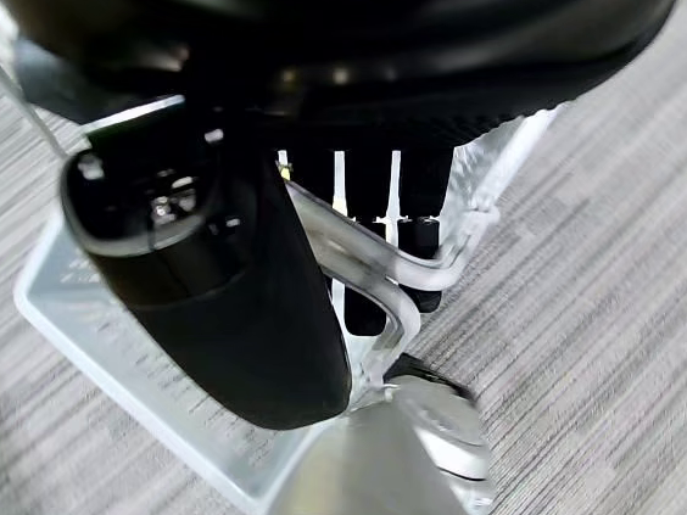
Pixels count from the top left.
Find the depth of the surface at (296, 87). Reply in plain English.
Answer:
The camera is separated from the surface at (296, 87) by 58 mm.
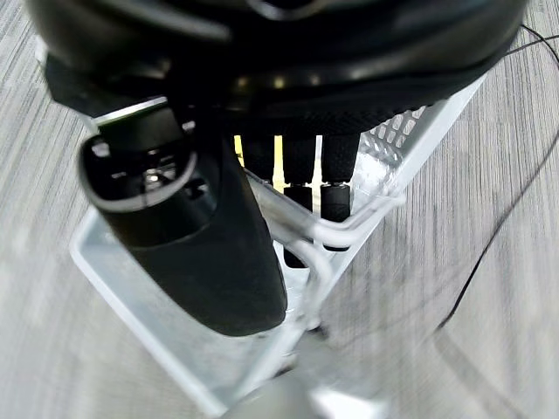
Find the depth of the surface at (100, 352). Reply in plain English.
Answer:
The camera is separated from the surface at (100, 352) by 616 mm.
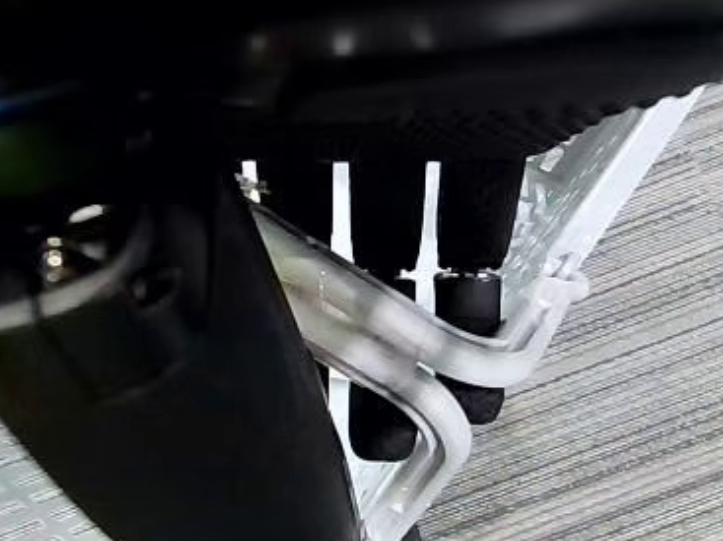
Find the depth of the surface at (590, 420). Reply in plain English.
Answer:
The camera is separated from the surface at (590, 420) by 596 mm.
